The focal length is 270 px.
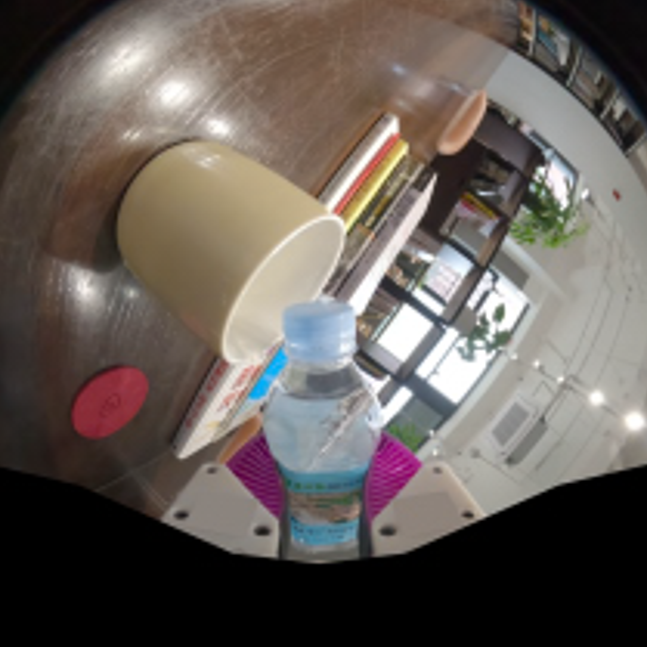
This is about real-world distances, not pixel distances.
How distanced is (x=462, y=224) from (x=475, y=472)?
520.7 cm

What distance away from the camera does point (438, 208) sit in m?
1.288

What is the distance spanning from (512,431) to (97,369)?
3.890m

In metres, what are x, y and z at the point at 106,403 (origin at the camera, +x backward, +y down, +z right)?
(-0.157, 0.067, -0.175)

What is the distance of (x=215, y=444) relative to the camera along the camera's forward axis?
1.899ft

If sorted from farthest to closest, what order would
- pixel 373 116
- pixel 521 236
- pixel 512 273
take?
pixel 512 273 > pixel 521 236 > pixel 373 116

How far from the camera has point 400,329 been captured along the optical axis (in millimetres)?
5481

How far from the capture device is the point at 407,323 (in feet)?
17.839

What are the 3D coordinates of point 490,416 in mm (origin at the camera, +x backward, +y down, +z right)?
(-4883, 2068, 3697)

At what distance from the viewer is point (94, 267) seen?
0.325 ft

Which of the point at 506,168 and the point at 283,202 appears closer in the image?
the point at 283,202

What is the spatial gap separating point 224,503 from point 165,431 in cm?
29.6

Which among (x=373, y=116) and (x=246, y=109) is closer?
(x=246, y=109)

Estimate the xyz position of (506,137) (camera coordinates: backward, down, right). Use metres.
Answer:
(-1.234, -1.342, 1.345)

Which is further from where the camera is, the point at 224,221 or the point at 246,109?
the point at 246,109

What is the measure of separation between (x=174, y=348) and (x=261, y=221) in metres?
0.183

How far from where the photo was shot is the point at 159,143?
88 mm

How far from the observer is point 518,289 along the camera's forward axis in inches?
193.26

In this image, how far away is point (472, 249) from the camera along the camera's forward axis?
510.6 cm

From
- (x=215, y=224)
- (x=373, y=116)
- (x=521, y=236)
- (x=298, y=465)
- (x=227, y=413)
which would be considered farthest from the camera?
(x=521, y=236)

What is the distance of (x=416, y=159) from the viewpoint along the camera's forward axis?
462 mm

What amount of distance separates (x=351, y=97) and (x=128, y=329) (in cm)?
25.8

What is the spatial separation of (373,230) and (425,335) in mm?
1475
